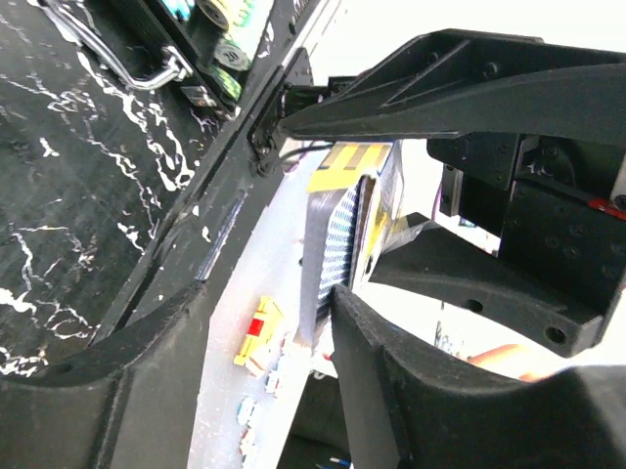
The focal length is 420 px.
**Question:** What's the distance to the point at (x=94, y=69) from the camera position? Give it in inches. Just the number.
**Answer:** 11.6

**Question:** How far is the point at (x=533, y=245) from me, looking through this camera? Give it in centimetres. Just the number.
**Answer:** 18.7

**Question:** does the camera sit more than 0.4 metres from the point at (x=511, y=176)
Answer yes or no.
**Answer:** no

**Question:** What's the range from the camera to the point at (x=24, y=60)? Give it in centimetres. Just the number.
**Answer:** 24.6

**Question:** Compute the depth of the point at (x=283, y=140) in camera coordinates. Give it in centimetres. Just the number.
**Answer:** 59.4

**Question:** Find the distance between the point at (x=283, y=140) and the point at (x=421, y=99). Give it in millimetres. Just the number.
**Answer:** 451

